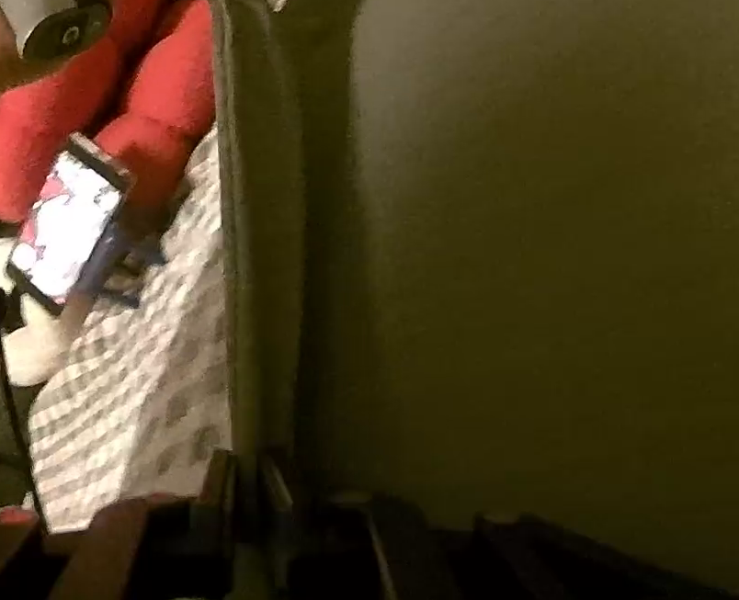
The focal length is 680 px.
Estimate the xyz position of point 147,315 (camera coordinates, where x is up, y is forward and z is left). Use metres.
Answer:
(-0.012, 0.523, 0.175)

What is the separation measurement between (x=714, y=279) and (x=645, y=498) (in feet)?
0.13

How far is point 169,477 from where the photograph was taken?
0.28m

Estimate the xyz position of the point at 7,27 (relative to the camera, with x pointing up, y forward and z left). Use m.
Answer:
(0.105, 0.217, 0.132)

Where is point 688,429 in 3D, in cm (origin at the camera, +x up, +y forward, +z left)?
(-2.1, 10.6, -5.5)

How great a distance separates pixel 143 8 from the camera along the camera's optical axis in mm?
628

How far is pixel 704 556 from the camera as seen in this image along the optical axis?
0.09 m

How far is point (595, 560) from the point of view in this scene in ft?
0.26

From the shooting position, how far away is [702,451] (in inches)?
4.03

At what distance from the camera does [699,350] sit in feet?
0.36

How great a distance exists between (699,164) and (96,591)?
0.417 feet

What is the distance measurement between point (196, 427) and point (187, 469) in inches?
0.80

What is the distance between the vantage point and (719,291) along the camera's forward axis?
4.40 inches

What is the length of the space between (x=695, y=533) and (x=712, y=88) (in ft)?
0.29

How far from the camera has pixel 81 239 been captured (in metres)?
0.55

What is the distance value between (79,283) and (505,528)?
546 mm

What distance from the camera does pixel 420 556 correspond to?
79 millimetres

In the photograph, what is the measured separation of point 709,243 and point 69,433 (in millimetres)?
606
